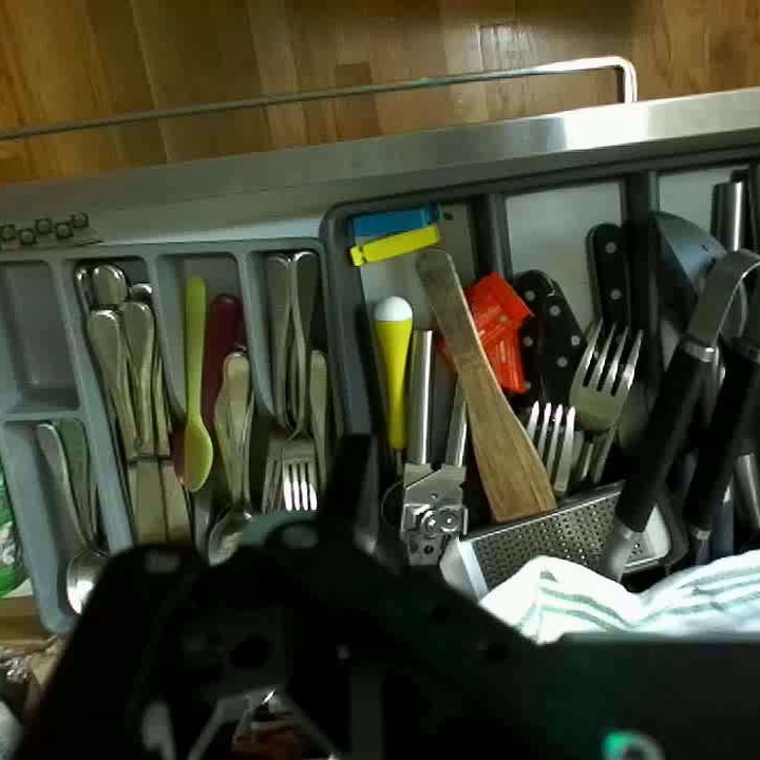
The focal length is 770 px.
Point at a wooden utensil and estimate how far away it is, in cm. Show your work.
Pixel: (515, 481)
Edges: (444, 251), (526, 515)
Span in the image = √((526 - 444)² + (515 - 251)²) = 276 px
Actual span ≈ 20.0 cm
Depth = focal length · actual span / span in the image = 770 · 20.0 / 276 = 55.8 cm
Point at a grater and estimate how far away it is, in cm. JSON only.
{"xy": [562, 534], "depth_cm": 57.2}
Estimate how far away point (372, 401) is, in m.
0.574
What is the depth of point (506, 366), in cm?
54.4
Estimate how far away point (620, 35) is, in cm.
118.5
